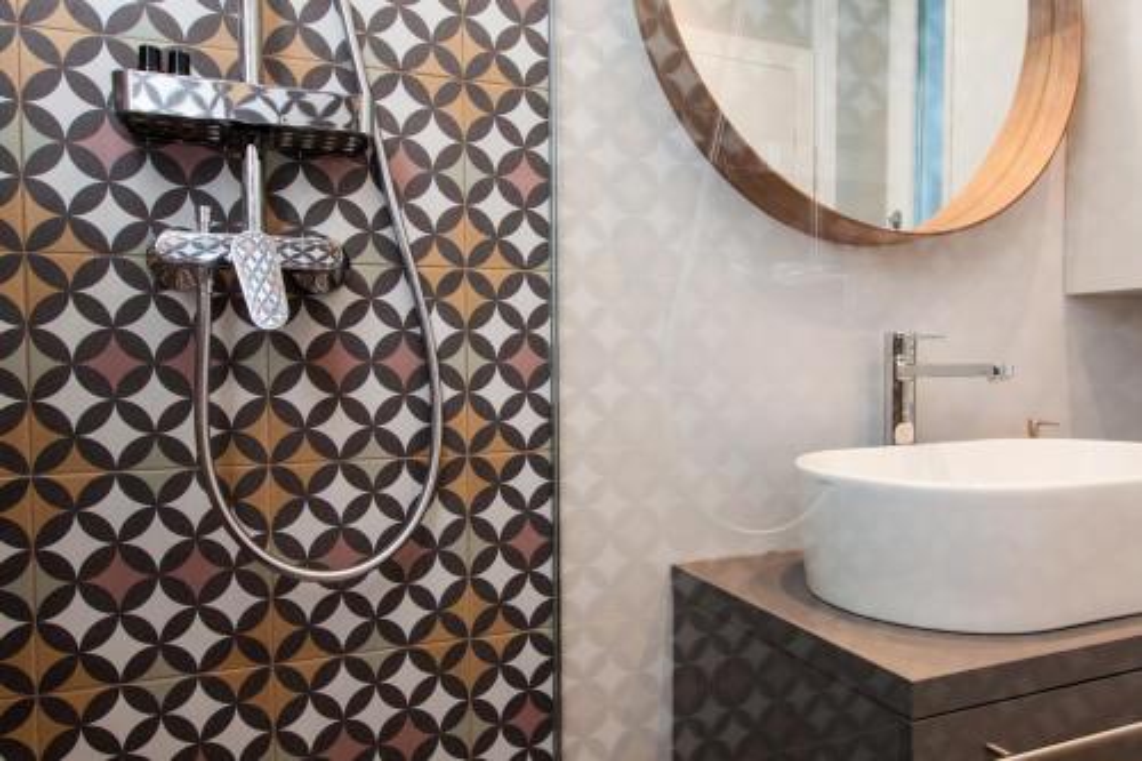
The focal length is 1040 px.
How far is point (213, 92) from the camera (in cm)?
125.3
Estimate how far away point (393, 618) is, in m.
1.435
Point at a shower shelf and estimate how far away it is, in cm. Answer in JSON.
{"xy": [238, 113], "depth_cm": 126.5}
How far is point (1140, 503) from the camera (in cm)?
127.1
